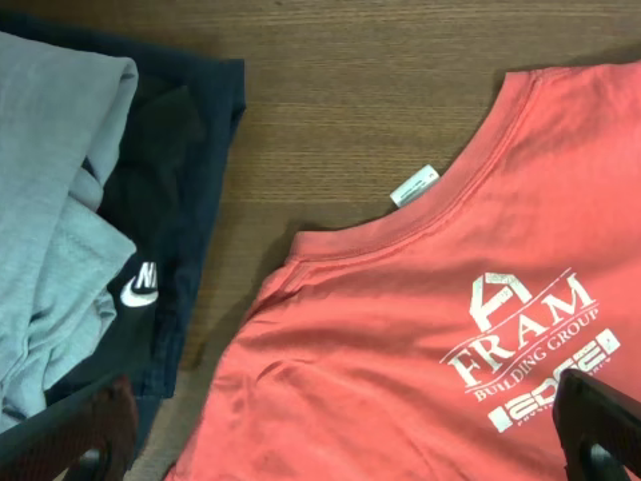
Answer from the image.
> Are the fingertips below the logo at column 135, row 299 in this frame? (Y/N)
Y
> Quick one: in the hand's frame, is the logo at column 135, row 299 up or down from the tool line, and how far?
Down: 6.1 cm
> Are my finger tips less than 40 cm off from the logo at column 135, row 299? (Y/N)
Y
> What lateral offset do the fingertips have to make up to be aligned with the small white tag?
Right: 4.0 cm
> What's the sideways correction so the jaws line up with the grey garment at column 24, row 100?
Left: 14.6 cm
